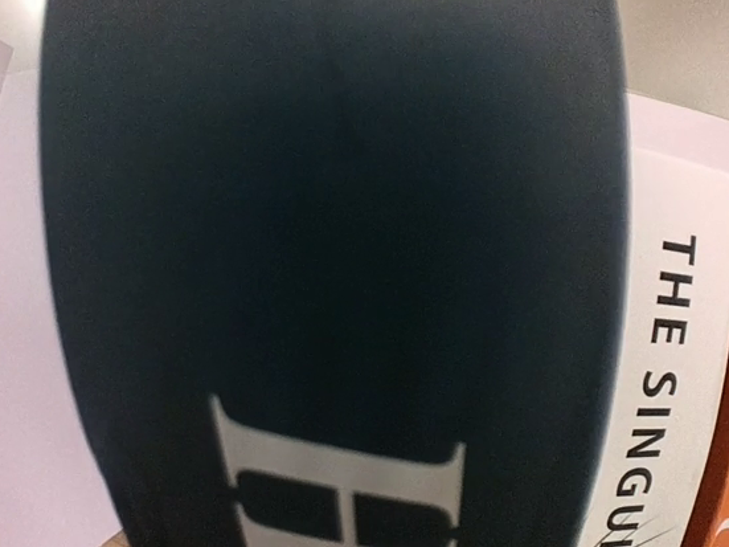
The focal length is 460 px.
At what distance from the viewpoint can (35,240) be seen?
507 millimetres

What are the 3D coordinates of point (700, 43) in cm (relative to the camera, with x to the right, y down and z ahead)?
(47.8, -33.3, 46.9)

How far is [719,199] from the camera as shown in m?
0.085

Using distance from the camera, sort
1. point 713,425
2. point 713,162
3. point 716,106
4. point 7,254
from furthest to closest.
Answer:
point 7,254 → point 716,106 → point 713,162 → point 713,425

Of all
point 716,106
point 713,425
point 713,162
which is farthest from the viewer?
point 716,106

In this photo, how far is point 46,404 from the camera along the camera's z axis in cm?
49.2

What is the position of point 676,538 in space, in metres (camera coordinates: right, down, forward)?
(0.081, 0.068, 0.085)

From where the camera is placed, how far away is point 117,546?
217 millimetres

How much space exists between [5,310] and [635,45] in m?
0.937

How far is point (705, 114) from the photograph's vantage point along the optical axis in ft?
1.372

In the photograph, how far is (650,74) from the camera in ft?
1.563

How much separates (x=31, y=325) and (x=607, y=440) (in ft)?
2.146

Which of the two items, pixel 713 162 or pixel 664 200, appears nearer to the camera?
pixel 664 200

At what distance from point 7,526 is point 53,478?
0.602ft

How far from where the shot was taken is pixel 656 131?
42.7cm

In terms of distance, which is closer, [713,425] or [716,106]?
[713,425]

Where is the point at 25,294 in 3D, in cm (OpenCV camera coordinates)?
(-46.3, 2.6, 50.3)

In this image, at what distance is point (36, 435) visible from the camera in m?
0.492

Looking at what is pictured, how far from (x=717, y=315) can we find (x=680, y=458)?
36mm

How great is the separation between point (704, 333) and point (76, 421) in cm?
63.0

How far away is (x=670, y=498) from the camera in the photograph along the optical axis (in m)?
0.086

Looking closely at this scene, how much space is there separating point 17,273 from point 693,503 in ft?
2.325
